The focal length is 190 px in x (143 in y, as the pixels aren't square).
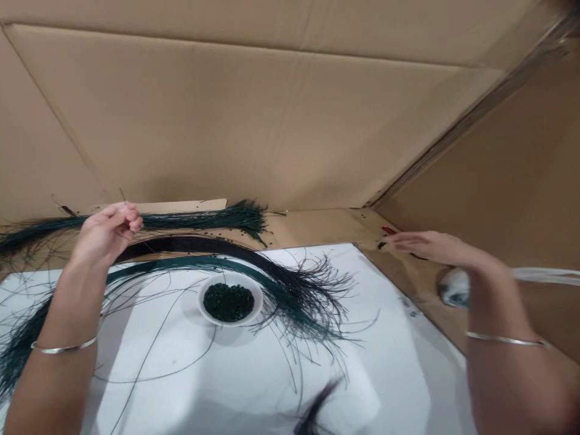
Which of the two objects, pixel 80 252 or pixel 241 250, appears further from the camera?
pixel 241 250

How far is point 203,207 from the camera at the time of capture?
0.569 meters

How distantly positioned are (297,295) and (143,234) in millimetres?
412

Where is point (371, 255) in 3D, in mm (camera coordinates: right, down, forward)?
(205, 136, 602)

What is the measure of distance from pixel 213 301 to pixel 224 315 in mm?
37

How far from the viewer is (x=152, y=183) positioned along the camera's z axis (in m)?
0.376

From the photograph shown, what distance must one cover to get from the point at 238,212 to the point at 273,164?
0.186 meters

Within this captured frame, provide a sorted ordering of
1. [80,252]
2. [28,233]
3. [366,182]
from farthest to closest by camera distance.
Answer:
[366,182], [28,233], [80,252]

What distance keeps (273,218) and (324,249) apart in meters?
0.178

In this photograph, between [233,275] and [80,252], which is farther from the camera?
[233,275]

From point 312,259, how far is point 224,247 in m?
0.225

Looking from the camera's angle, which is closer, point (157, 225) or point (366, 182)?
point (157, 225)

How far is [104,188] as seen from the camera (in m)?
0.331

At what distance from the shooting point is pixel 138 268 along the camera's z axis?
13.56 inches

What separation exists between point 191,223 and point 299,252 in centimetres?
30.4

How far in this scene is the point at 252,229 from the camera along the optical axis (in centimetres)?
52.1

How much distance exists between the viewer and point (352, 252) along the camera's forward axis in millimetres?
590

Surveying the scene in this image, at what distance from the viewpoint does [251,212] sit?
1.736 feet

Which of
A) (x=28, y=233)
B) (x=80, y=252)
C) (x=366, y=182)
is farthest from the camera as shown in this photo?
(x=366, y=182)

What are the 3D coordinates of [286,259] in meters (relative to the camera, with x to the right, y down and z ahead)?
(-0.011, 0.138, 0.489)

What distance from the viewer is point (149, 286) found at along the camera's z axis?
325mm

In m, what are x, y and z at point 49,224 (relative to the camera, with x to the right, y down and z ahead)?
(-0.583, 0.024, 0.324)

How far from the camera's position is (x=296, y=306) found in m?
0.403
